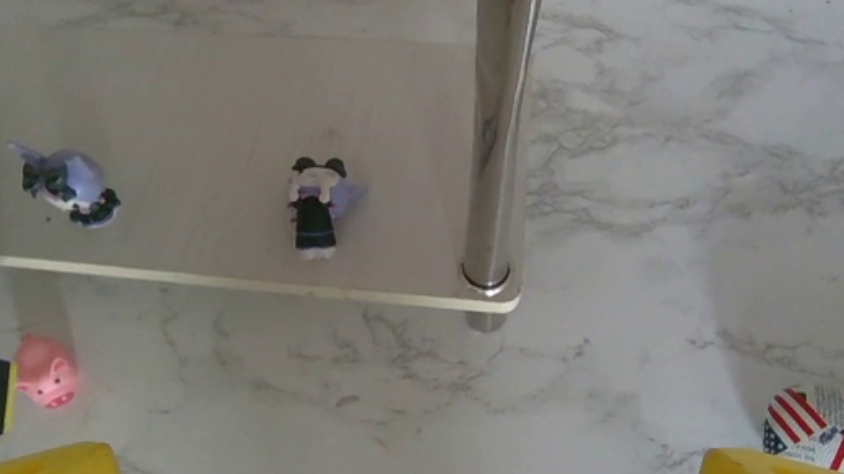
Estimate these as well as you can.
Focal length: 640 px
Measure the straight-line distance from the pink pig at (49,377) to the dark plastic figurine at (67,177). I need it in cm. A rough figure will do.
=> 13 cm.
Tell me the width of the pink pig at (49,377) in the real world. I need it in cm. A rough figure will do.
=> 4 cm.
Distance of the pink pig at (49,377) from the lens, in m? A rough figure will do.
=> 0.39 m.
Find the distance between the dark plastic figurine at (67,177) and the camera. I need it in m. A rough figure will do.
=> 0.36 m.
